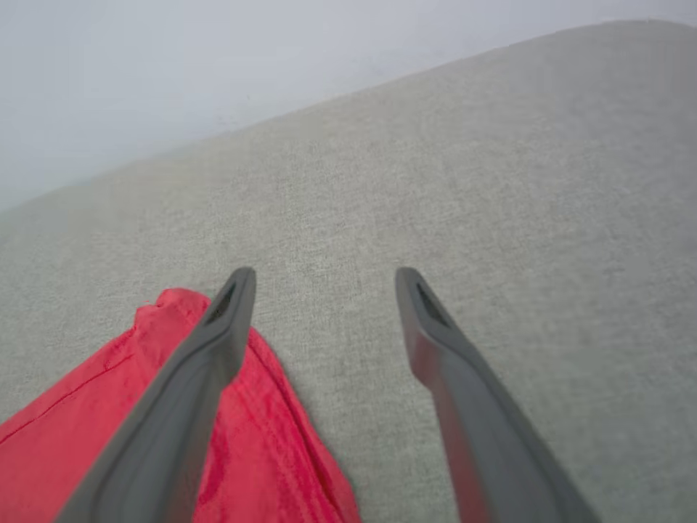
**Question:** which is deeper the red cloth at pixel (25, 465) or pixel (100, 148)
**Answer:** Farther: pixel (100, 148)

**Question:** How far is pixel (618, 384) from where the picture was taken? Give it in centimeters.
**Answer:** Roughly 14.0 centimeters.

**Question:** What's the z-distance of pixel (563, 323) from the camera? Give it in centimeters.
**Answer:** Depth: 15.8 centimeters.

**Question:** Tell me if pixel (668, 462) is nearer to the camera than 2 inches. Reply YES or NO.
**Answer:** NO

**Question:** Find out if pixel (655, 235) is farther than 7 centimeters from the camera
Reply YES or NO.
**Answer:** YES

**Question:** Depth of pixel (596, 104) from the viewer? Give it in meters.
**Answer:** The depth is 0.239 meters.

